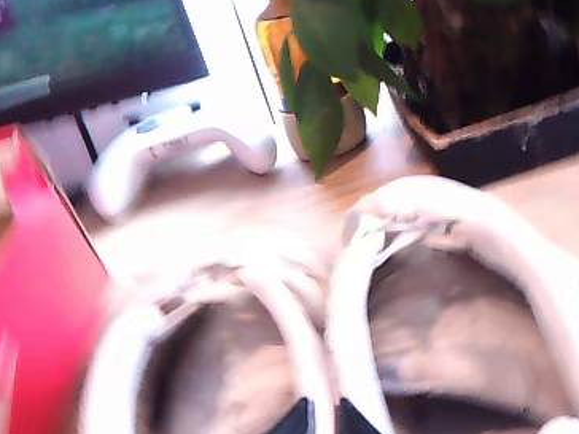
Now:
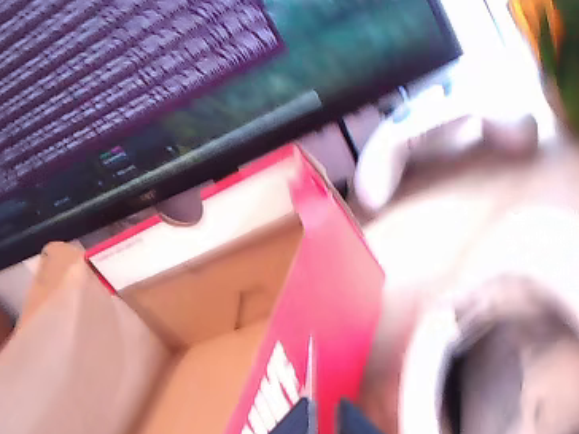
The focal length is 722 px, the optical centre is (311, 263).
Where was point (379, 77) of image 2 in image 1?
[118, 73]
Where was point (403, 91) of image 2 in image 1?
[146, 98]
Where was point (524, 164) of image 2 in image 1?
[261, 188]
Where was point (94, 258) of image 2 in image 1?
out of view
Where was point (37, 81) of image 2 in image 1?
out of view
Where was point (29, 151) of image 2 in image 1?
out of view
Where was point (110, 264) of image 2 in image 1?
out of view
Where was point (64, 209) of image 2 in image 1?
out of view
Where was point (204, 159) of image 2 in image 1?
out of view
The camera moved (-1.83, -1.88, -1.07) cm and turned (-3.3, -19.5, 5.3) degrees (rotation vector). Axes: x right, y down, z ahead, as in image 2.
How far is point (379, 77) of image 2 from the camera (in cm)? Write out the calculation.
In image 1: (118, 73)
Lens distortion: small
Corrected for the turn = (118, 73) rotated by (3.3, 19.5, -5.3) degrees = (349, 42)
Disparity in y = 42 − 77 = -35 px
Pixels from centre = 42 − 263 = -221 px
Depth = (focal length × move down − pixels from centre × move ahead) ÷ disparity = (722 × (-1.88) − (-221) × (-1.07)) ÷ (-35) = (-1357.36 − 236.47) ÷ (-35) = -1593.83 ÷ (-35) = 45.5 cm
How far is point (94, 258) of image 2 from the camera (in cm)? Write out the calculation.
In image 1: out of view, so can't triangulate
Depth ≈ 54.8 cm
